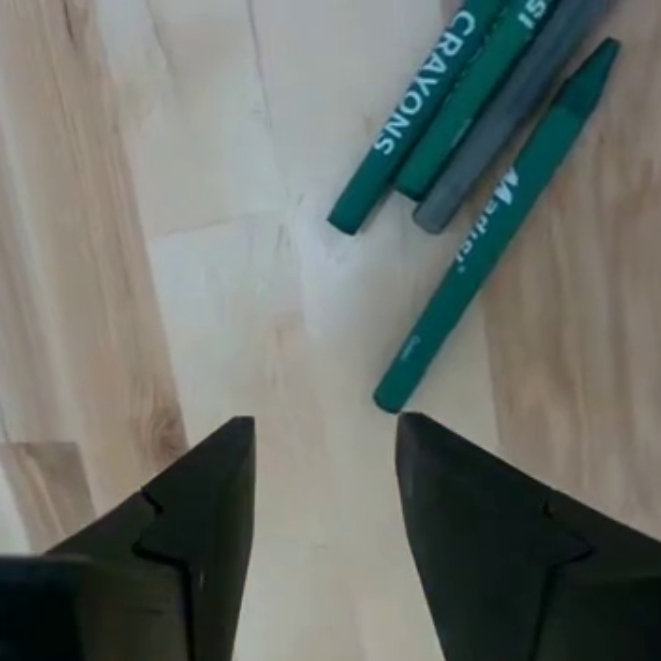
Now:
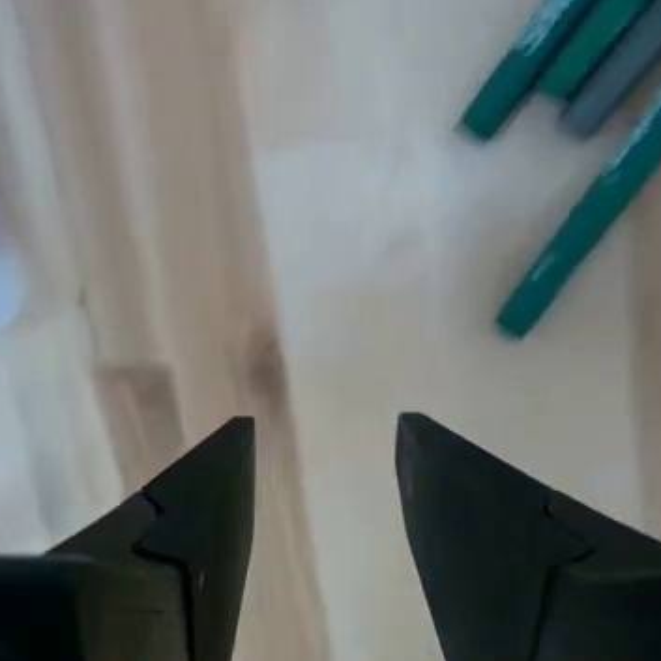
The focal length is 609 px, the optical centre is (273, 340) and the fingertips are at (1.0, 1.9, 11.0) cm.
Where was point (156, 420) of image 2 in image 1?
[64, 494]
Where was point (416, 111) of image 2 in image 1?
[292, 200]
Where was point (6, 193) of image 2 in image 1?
out of view
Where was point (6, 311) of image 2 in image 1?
out of view
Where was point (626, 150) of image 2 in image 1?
[471, 244]
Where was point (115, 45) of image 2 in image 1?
[11, 130]
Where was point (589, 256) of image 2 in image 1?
[451, 336]
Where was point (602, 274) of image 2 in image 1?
[461, 357]
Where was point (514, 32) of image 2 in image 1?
[373, 132]
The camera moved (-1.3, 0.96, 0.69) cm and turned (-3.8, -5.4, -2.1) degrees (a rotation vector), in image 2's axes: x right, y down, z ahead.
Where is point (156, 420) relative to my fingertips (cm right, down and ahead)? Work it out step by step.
In image 1: (64, 494)
Lens distortion: small
Without the rotation = (64, 494) rotated by (3.8, 5.4, 2.1) degrees = (124, 442)
Shift in x = 124 − 156 = -32 px
Pixels from centre = 124 − 273 = -149 px
Depth = (focal length × move right − pixels from centre × move ahead) ÷ shift = (609 × (-1.3) − (-149) × 0.69) ÷ (-32) = (-791.7 − (-102.81)) ÷ (-32) = -688.89 ÷ (-32) = 21.5 cm
Right of the camera = (x − centre x) × depth ÷ focal length = (156 − 273) × 21.5 ÷ 609 = -4.1 cm
Down from the camera = (y − centre y) × depth ÷ focal length = (420 − 340) × 21.5 ÷ 609 = 2.8 cm
Offset = (right, down, depth) − fingertips = (-4.1, 2.8, 21.5) − (1.0, 1.9, 11.0) = (-5.1, 0.9, 10.5) cm
Between the fingers? no
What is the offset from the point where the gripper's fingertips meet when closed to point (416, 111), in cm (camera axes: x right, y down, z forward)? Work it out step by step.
In image 1: (292, 200)
Lens distortion: small
Without the rotation = (292, 200) rotated by (3.8, 5.4, 2.1) degrees = (357, 157)
Shift in x = 357 − 416 = -59 px
Pixels from centre = 357 − 273 = 84 px
Depth = (focal length × move right − pixels from centre × move ahead) ÷ shift = (609 × (-1.3) − 84 × 0.69) ÷ (-59) = (-791.7 − 57.96) ÷ (-59) = -849.66 ÷ (-59) = 14.4 cm
Right of the camera = (x − centre x) × depth ÷ focal length = (416 − 273) × 14.4 ÷ 609 = 3.4 cm
Down from the camera = (y − centre y) × depth ÷ focal length = (111 − 340) × 14.4 ÷ 609 = -5.4 cm
Offset = (right, down, depth) − fingertips = (3.4, -5.4, 14.4) − (1.0, 1.9, 11.0) = (2.4, -7.3, 3.4) cm
Between the fingers? no
